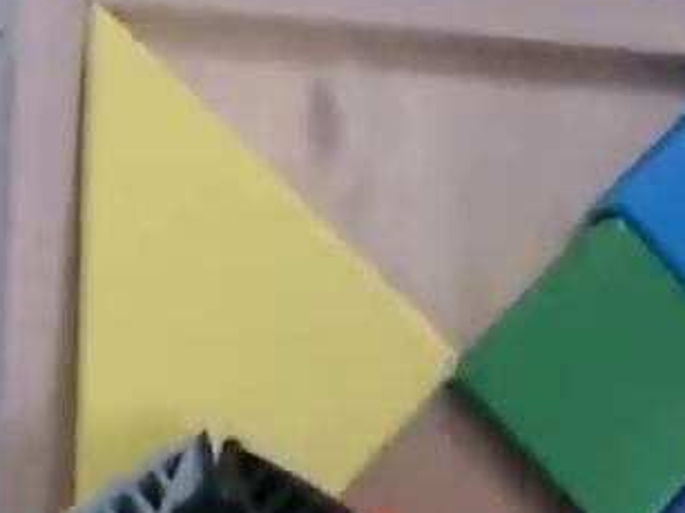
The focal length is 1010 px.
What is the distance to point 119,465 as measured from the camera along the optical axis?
129mm

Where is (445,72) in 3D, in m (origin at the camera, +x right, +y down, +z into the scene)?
(0.015, -0.027, 0.152)

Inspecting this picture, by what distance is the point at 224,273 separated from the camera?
0.135 meters

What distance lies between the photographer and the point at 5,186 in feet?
0.443

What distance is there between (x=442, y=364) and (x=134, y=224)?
0.047 meters

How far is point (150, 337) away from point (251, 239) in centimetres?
1.9

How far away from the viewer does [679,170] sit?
0.510 feet

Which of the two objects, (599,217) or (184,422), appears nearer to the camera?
(184,422)

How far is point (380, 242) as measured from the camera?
147mm

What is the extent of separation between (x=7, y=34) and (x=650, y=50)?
0.095 m

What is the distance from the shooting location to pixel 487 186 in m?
0.152

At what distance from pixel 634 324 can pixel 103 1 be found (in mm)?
88

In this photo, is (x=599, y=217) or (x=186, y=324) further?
(x=599, y=217)

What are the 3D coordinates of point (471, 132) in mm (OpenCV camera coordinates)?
(19, -18, 152)

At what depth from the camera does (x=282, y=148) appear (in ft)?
0.472

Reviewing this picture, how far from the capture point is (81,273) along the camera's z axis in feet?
0.428

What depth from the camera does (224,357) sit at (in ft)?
0.440

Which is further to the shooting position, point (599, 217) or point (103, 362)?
point (599, 217)

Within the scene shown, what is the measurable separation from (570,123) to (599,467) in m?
0.051

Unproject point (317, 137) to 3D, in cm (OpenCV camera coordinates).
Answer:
(-0.4, -1.7, 14.5)
